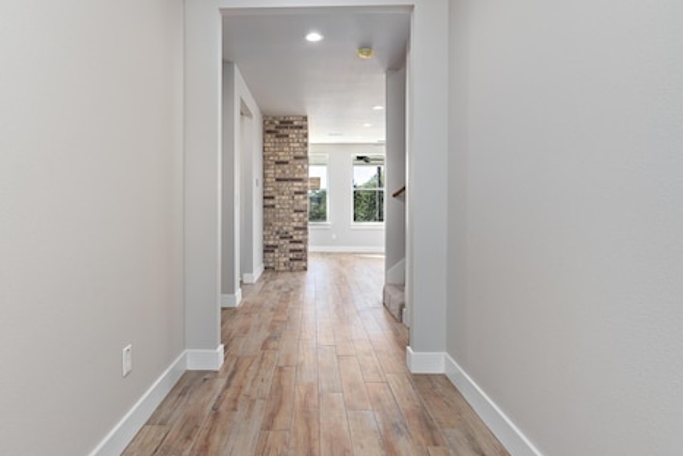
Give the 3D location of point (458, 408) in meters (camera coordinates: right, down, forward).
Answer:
(0.56, 0.88, 2.28)

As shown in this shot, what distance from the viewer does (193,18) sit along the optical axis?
259cm

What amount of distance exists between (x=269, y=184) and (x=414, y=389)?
5108mm

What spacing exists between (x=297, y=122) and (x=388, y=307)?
12.8ft

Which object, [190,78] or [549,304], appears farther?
[190,78]

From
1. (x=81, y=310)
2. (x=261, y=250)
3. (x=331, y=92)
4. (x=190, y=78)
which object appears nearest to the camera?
(x=81, y=310)

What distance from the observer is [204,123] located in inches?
103

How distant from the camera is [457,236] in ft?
8.30

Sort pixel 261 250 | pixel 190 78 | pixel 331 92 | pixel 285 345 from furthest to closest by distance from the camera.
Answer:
1. pixel 261 250
2. pixel 331 92
3. pixel 285 345
4. pixel 190 78

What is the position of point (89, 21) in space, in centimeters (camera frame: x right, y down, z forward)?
(-87, -72, 144)

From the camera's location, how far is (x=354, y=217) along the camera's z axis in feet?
34.2

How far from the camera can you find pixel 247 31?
3.62 metres

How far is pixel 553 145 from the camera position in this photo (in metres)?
1.56

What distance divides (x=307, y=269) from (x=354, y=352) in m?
4.30

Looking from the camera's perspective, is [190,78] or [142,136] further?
[190,78]

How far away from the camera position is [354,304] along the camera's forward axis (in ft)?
15.5

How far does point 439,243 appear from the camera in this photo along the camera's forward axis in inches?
107

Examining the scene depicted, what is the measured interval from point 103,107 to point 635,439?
189 centimetres

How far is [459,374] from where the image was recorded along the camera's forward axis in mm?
2484

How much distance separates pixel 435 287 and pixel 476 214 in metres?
0.62

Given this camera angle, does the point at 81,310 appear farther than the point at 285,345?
No

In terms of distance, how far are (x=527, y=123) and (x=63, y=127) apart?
1.61m

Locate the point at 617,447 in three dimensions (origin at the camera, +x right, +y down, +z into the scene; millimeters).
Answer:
(705, 567, 1248)
